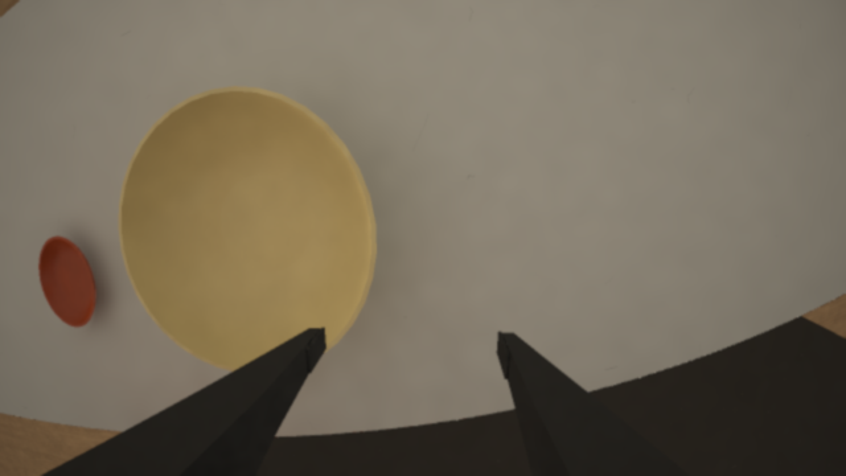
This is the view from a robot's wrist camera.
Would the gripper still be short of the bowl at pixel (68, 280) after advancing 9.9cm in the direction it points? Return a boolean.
true
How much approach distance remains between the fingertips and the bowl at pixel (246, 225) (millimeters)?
around 144mm
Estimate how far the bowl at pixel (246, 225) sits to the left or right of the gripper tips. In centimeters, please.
13.6cm left
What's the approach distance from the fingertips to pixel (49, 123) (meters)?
around 0.134m
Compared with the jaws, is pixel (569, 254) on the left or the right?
right
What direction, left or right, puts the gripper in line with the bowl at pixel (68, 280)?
left
